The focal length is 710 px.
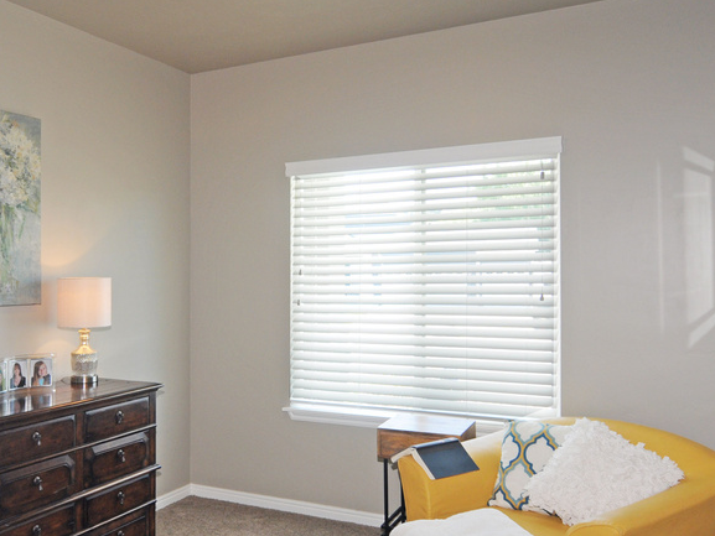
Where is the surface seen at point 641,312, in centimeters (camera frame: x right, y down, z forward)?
(140, 23, 365)

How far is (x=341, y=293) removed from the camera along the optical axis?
14.3 ft

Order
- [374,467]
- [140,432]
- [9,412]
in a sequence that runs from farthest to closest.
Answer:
[374,467], [140,432], [9,412]

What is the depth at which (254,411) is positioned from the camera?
4.53m

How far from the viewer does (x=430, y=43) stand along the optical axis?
13.6ft

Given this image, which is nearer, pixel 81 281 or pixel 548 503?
pixel 548 503

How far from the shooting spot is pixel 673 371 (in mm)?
3569

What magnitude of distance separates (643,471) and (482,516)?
665 millimetres

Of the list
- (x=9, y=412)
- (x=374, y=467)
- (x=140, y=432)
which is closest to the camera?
(x=9, y=412)

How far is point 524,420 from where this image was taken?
328cm

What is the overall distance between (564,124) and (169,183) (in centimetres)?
243

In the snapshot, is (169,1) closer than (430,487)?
No

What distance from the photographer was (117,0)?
11.7 ft

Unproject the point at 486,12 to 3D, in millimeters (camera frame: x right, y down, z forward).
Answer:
(662, -1326, 3883)

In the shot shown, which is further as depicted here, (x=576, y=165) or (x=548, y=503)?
(x=576, y=165)

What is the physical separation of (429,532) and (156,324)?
258 cm

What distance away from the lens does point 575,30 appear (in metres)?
3.84

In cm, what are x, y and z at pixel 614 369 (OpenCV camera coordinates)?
(129, 52, 368)

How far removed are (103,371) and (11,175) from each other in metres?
1.22

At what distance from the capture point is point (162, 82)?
4582 mm

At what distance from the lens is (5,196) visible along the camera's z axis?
3437 millimetres

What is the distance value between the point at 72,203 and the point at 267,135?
51.6 inches

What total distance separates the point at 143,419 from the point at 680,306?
271 cm
